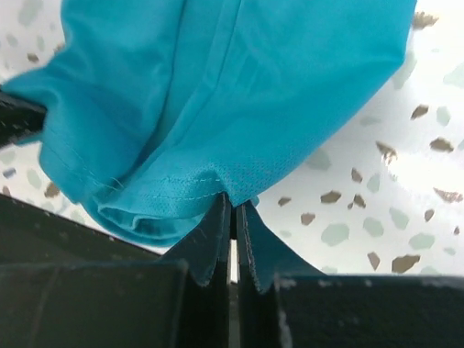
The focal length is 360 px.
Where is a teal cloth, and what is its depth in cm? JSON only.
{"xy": [221, 53], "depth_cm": 23.2}
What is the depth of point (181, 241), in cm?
9.5
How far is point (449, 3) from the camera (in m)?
0.20
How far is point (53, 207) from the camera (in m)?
0.32
